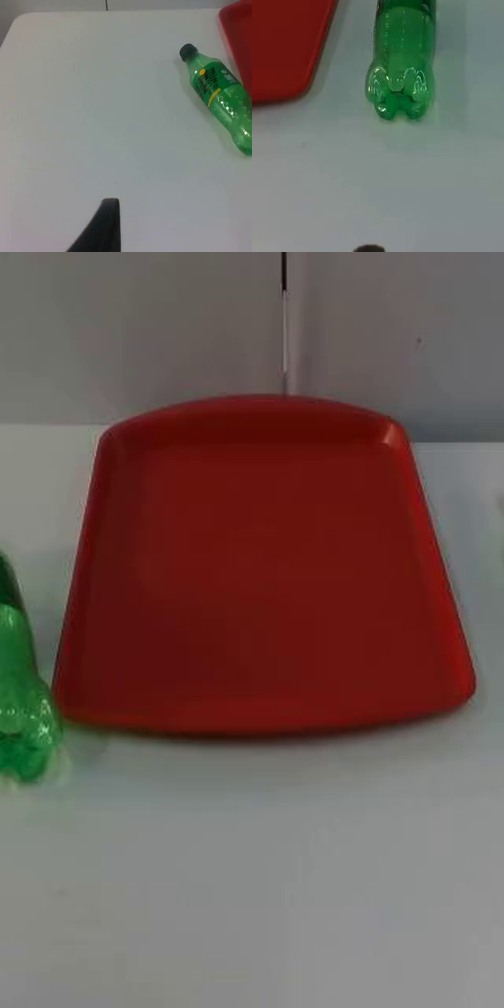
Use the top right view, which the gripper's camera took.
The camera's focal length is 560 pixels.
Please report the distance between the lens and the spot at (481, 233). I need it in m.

~0.428 metres

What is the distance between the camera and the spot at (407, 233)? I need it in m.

~0.435 metres

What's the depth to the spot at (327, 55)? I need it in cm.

~57.8 centimetres

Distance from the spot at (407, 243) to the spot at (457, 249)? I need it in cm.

~3.8 centimetres

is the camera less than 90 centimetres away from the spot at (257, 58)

yes

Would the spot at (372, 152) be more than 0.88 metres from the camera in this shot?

no

